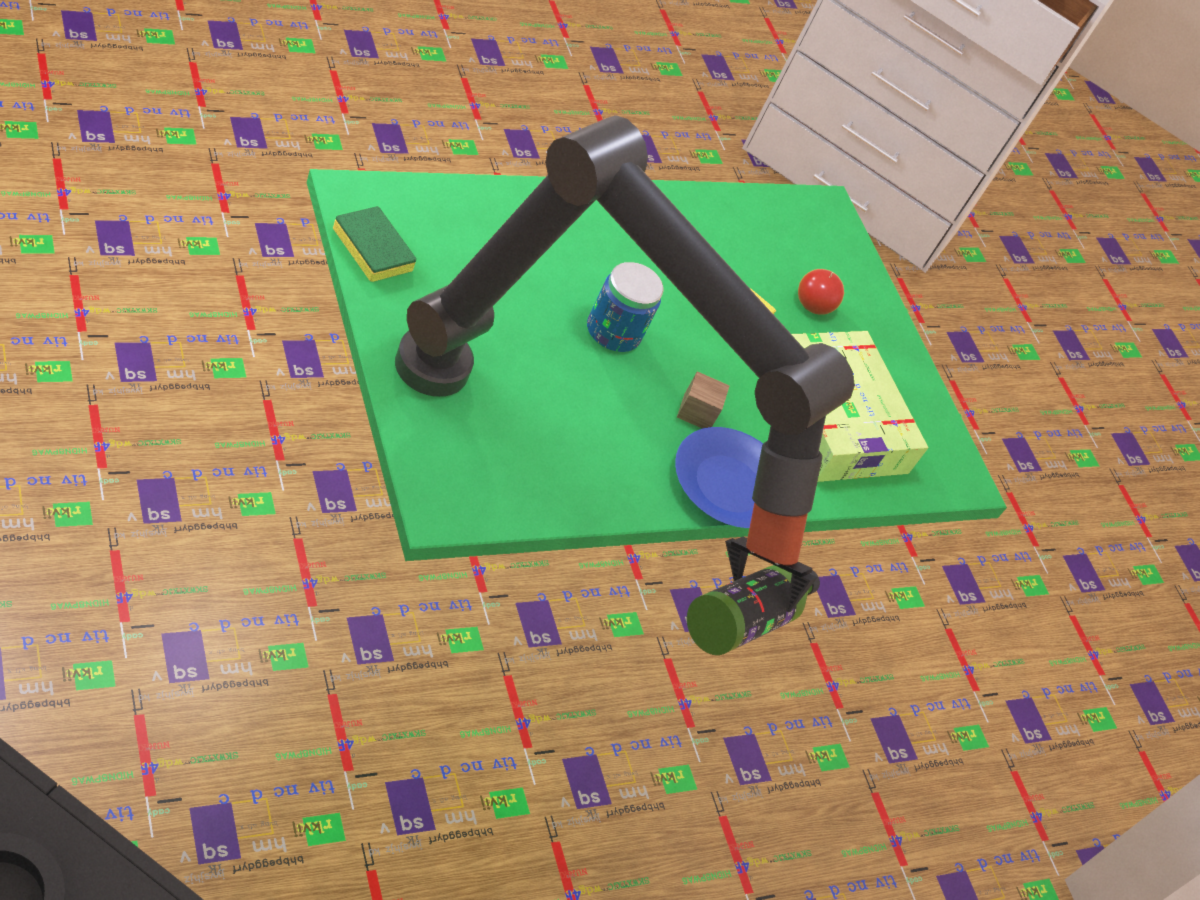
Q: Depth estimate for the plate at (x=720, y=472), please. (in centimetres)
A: Roughly 215 centimeters
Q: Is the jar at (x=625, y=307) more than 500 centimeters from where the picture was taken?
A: No
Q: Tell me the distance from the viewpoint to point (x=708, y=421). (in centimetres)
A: Roughly 218 centimeters
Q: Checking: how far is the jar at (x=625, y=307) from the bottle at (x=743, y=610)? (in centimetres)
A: Roughly 55 centimeters
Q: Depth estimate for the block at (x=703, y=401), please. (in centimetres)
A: Roughly 215 centimeters
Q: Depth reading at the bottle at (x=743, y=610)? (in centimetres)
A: Roughly 177 centimeters
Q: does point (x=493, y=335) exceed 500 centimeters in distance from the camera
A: No
